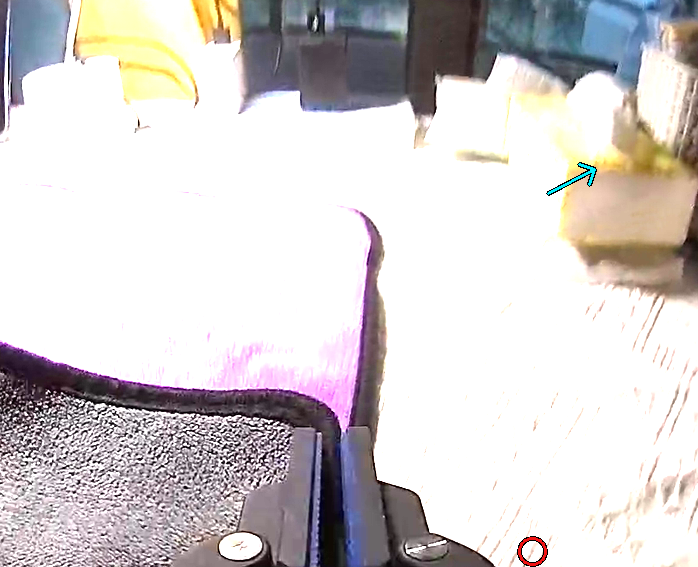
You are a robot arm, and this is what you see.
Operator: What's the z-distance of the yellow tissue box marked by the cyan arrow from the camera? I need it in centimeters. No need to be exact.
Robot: about 26 cm
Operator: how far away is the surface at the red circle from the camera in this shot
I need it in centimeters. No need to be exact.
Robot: about 17 cm
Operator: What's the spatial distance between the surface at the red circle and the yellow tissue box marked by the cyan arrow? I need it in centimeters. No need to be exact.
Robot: about 20 cm
